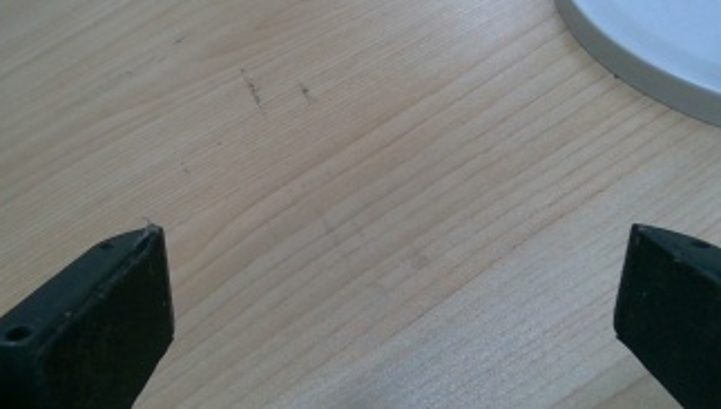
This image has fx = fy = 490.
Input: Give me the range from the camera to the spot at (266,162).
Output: 8.1 inches
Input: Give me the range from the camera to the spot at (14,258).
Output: 8.4 inches
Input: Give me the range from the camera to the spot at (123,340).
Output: 3.1 inches
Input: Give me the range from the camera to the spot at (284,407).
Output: 5.8 inches
